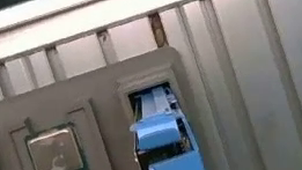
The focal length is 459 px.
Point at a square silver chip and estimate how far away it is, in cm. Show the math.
Location: (57, 152)
Edge pixels: (33, 162), (79, 146)
Size in the image = √((79 − 33)² + (162 − 146)²) = 49 px
True size ≈ 3.4 cm
Depth = focal length × true size ÷ size in the image = 459 × 3.4 ÷ 49 = 31.8 cm
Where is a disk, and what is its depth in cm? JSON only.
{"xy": [160, 133], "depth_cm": 17.5}
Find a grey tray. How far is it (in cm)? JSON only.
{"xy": [82, 95], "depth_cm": 33.0}
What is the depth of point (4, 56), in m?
0.34
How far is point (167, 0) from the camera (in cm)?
34.0
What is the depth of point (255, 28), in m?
0.34
